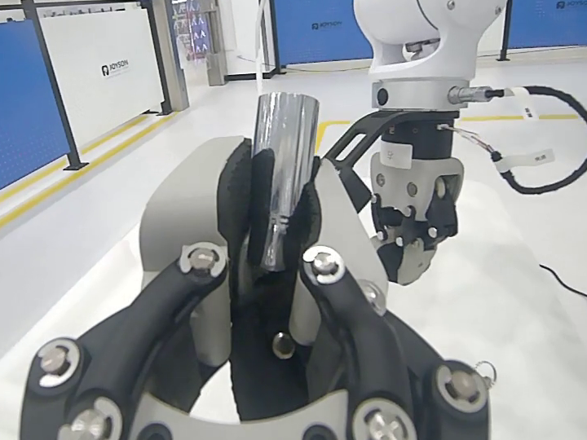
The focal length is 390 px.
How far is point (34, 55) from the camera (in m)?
2.532
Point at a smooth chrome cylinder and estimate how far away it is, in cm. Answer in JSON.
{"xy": [284, 131], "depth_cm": 11.1}
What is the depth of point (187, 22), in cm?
501.0
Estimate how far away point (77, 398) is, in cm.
6.1
